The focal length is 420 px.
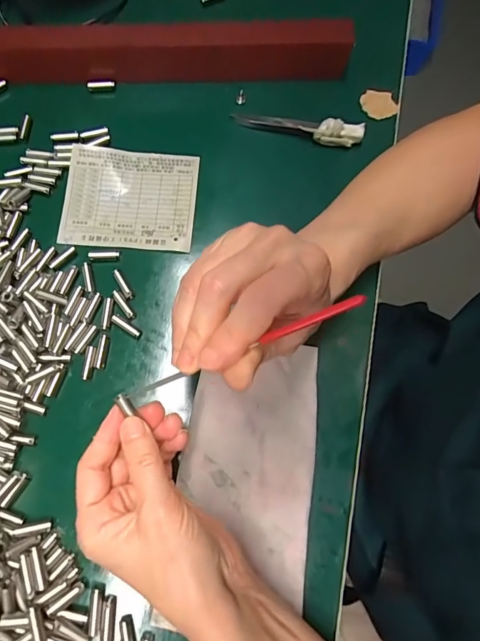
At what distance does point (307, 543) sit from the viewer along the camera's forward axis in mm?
275

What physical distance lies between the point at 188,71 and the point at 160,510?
353mm

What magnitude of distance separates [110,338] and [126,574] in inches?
6.13

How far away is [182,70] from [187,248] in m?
0.167

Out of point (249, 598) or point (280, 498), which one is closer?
point (249, 598)

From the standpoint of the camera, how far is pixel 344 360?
317 millimetres

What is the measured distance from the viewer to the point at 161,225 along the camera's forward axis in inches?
12.95

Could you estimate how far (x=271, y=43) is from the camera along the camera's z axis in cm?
34.4

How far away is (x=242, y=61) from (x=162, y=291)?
0.694ft

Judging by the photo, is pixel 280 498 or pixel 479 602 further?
pixel 280 498

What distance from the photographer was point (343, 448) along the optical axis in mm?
295

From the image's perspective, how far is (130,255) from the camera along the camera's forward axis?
1.051ft

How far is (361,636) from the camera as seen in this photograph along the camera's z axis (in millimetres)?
433

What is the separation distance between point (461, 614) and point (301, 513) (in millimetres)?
87

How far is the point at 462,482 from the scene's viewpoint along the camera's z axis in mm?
229

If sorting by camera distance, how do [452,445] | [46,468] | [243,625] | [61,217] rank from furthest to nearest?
[61,217], [46,468], [452,445], [243,625]

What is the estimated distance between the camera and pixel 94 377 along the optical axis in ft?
0.952

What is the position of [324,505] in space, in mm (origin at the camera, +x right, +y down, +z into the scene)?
(50, 120, 287)

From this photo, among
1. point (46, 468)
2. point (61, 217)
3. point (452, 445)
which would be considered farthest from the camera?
point (61, 217)

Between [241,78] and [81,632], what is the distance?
43.8 centimetres

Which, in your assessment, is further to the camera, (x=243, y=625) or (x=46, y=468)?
(x=46, y=468)

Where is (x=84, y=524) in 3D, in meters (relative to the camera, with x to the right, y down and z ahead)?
(-0.084, 0.107, 0.210)

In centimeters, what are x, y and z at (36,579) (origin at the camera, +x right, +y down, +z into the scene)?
(-12.8, 16.0, 24.2)
